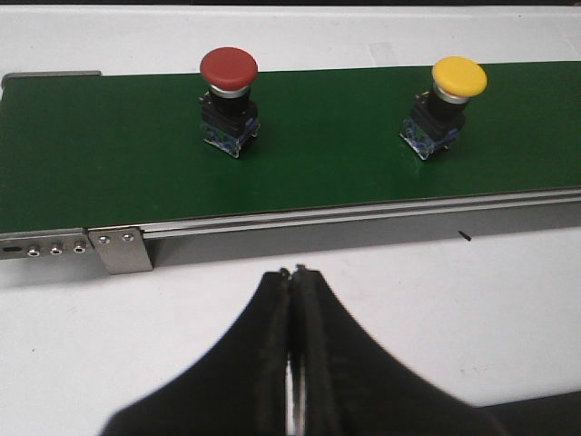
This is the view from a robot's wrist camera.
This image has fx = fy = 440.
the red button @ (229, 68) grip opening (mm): 36
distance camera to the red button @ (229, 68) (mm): 290
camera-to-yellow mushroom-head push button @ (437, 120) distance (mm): 334
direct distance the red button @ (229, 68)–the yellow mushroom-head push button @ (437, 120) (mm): 158
